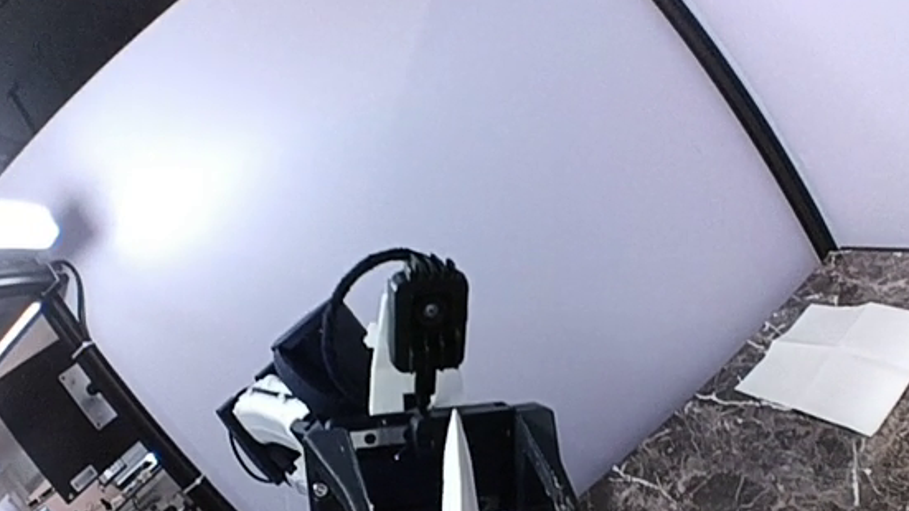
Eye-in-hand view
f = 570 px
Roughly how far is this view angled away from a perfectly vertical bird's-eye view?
85°
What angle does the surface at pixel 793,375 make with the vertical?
89°
